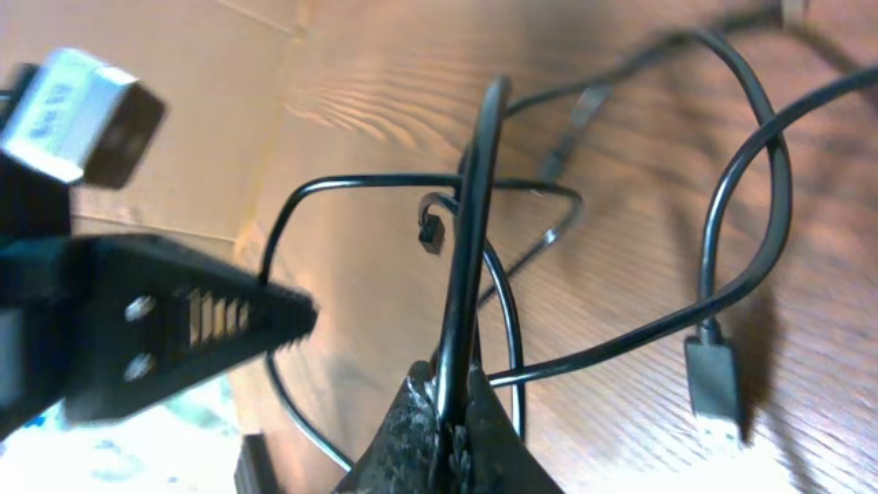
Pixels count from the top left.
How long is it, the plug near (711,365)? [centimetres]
approximately 3.9 centimetres
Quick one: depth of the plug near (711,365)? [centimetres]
approximately 15.3 centimetres
